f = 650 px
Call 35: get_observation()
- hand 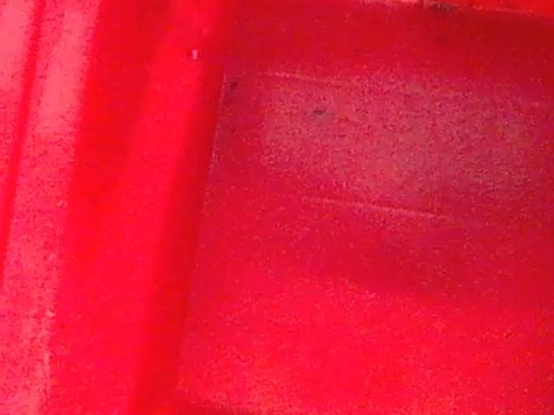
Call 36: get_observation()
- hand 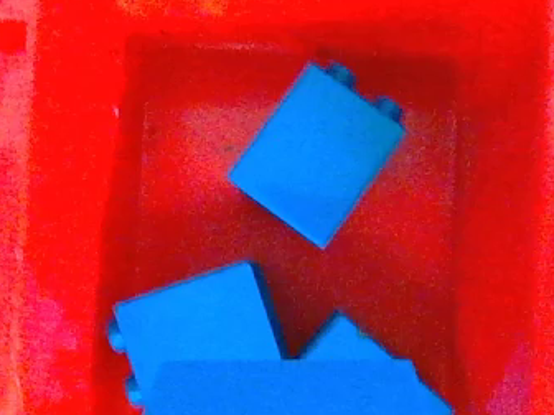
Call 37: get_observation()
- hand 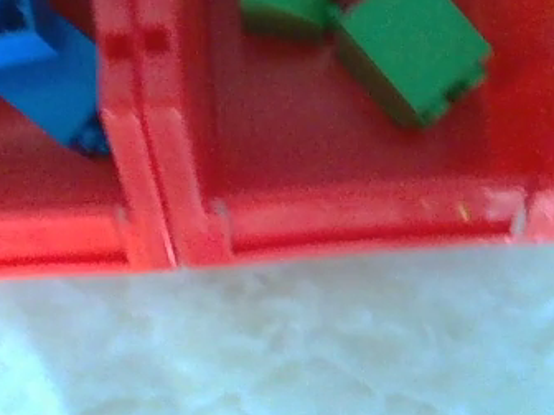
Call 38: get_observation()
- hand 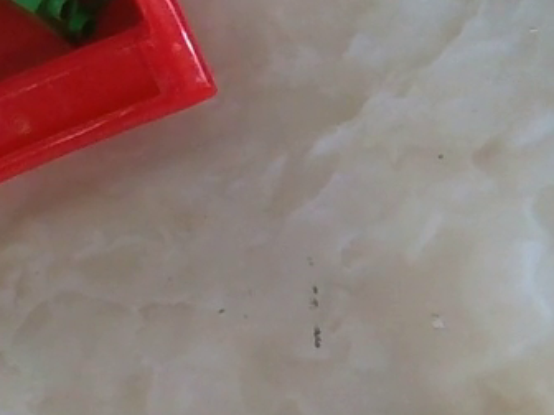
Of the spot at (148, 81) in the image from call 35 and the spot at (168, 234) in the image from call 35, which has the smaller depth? The spot at (148, 81) in the image from call 35 is nearer the lens.
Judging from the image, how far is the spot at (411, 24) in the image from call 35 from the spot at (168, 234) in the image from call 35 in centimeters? Roughly 8.5 centimeters.
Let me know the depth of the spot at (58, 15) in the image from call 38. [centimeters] The camera is 20.7 centimeters from the spot at (58, 15) in the image from call 38.
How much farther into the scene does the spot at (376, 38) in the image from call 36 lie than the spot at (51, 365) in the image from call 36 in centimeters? By about 4.7 centimeters.
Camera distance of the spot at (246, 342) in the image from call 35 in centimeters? The depth is 17.4 centimeters.
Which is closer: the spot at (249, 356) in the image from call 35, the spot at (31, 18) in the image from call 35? the spot at (31, 18) in the image from call 35
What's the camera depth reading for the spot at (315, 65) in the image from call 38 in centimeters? Approximately 22.6 centimeters.
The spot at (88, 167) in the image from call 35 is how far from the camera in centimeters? Its depth is about 11.4 centimeters.
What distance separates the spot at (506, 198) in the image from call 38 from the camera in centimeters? Estimated at 21.5 centimeters.
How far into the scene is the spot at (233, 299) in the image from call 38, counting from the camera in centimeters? 22.1 centimeters.
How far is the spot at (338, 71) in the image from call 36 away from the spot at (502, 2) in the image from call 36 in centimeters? The distance is about 4.4 centimeters.
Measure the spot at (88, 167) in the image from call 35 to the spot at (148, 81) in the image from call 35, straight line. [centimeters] Somewhere around 2.9 centimeters.
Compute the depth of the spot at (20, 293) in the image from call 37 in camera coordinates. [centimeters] I'd estimate 23.6 centimeters.
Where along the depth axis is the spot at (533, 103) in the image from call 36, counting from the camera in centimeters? Around 13.3 centimeters.
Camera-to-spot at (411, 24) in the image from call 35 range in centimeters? About 17.4 centimeters.
